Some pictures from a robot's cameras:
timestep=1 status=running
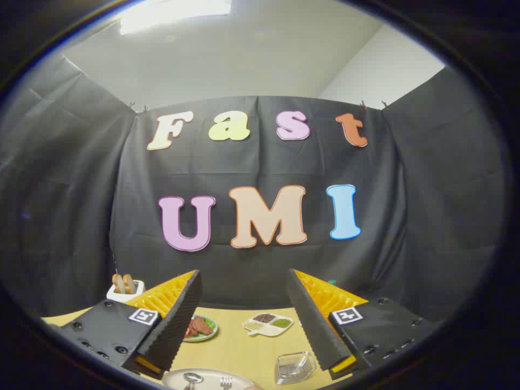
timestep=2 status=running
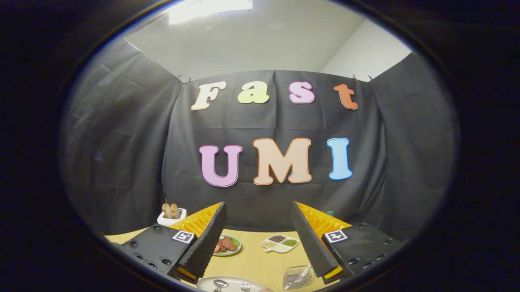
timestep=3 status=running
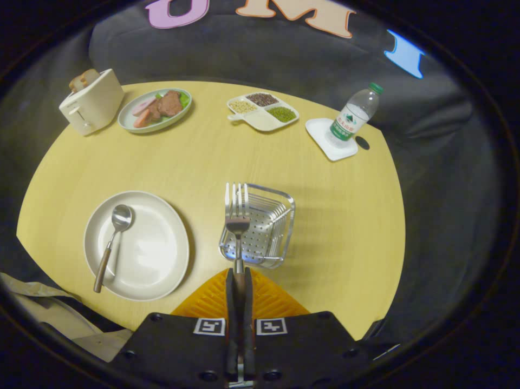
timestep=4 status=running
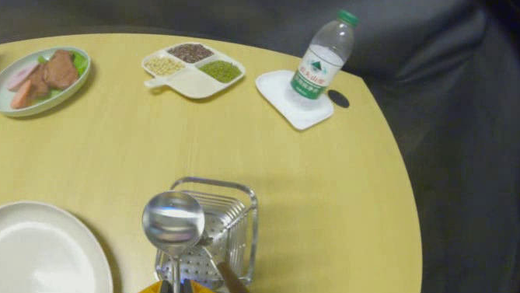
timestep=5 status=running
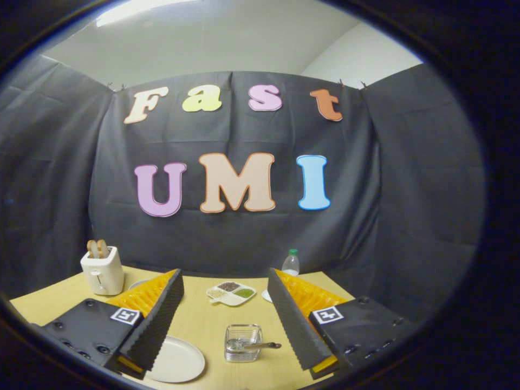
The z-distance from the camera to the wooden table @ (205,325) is 37.1 centimetres.
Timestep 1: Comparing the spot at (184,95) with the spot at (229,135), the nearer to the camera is the spot at (229,135).
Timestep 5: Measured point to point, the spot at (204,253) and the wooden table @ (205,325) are 45.5 centimetres apart.
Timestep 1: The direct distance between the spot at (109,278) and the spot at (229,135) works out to 121.4 centimetres.
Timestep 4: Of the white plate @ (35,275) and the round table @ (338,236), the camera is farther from the round table.
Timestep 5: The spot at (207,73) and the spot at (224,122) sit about 50.0 centimetres from each other.
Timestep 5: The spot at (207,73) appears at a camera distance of 86.1 centimetres.
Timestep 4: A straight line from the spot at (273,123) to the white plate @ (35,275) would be 42.0 centimetres long.
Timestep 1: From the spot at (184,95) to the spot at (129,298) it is 239.3 centimetres.
